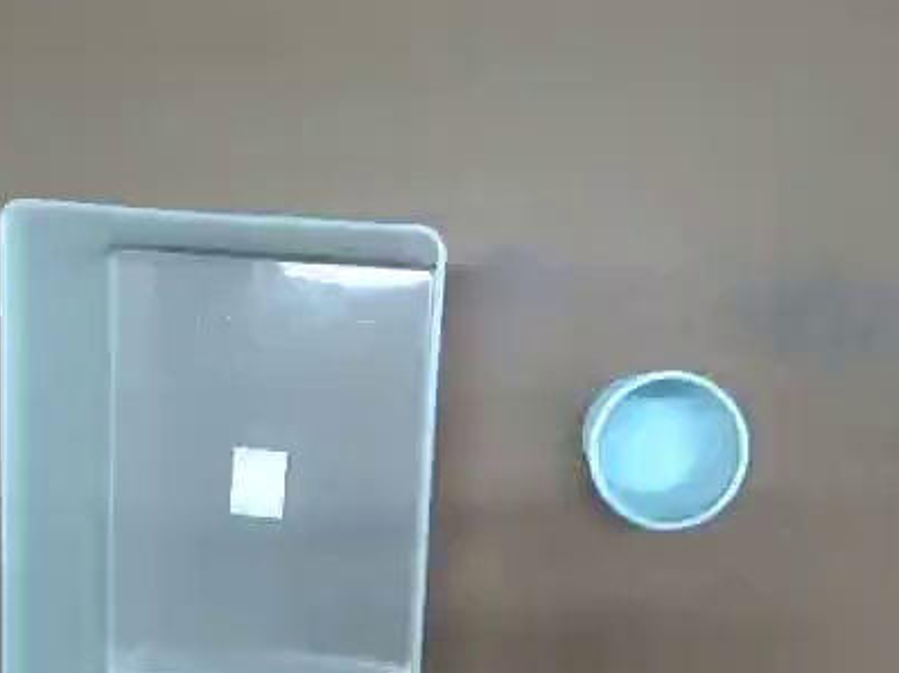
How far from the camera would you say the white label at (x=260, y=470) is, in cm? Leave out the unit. 58.6
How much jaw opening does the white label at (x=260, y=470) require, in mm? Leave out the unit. 36
